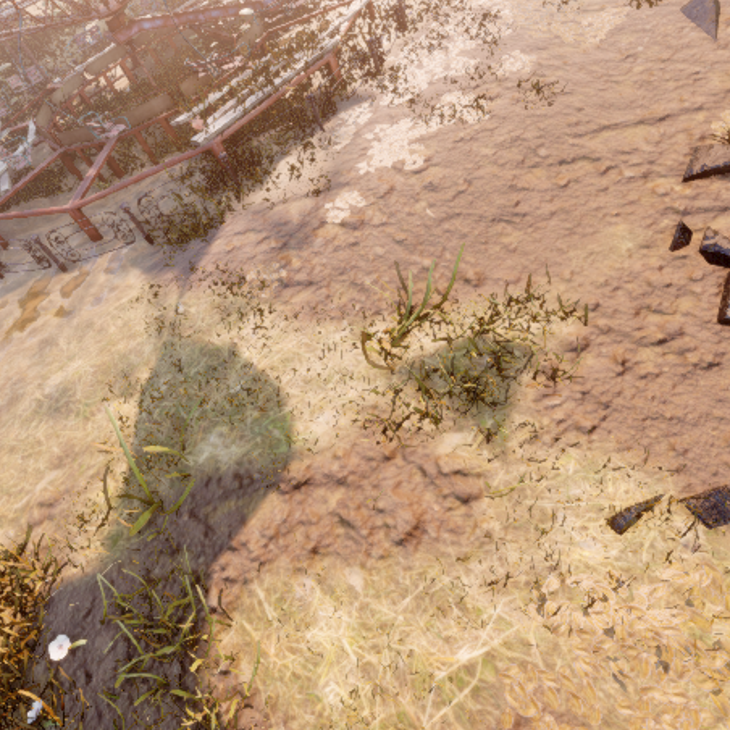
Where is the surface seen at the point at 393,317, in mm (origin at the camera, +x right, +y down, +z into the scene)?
(305, -590, 6171)

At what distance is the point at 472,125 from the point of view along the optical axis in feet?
26.7

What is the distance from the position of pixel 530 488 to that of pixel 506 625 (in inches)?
47.9

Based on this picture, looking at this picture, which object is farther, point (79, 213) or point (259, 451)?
point (79, 213)

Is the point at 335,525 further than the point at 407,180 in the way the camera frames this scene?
No

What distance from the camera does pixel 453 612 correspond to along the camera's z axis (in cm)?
444

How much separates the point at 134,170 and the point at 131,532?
9886 millimetres

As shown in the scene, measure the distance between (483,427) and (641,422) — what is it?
1381 millimetres

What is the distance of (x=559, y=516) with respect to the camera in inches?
190

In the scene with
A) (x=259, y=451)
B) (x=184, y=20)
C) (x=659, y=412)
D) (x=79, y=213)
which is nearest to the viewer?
(x=659, y=412)

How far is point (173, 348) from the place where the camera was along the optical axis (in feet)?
23.2

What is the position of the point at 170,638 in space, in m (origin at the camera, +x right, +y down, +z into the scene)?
(-1.73, 2.36, 4.65)

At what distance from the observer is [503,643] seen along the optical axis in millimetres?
4217

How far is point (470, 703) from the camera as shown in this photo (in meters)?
4.06

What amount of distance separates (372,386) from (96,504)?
11.5 ft

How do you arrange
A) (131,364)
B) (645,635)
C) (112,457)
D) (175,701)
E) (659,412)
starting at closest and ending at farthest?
(645,635) → (175,701) → (659,412) → (112,457) → (131,364)

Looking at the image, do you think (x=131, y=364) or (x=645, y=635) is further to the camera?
(x=131, y=364)

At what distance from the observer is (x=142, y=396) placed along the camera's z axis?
6.69 m

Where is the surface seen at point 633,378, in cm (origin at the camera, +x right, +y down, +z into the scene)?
(257, 9, 541)

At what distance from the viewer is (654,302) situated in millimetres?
5828

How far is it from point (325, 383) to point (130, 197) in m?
7.49

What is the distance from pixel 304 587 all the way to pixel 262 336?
312 centimetres

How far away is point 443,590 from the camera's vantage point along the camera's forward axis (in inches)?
180
